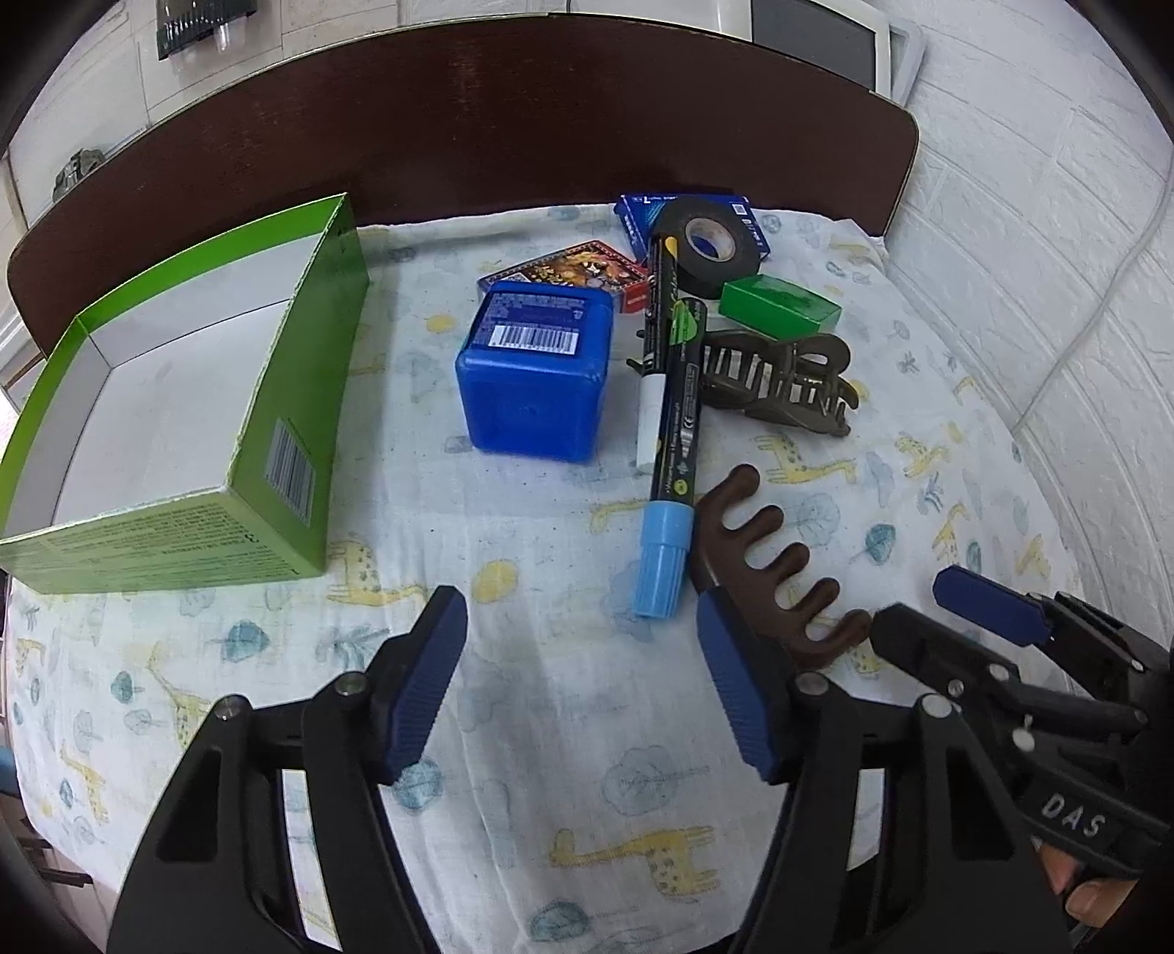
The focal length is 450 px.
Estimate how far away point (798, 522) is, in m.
0.178
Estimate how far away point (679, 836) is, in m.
0.112
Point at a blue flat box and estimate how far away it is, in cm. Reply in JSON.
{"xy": [634, 213], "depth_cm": 25.8}
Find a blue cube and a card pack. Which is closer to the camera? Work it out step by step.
Blue cube: at (536, 368), depth ≈ 14.4 cm
Card pack: at (580, 267), depth ≈ 23.7 cm
Compare the depths: 14.4 < 23.7
Answer: blue cube
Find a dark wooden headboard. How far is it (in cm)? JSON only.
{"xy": [514, 125], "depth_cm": 21.2}
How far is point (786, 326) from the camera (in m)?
0.210
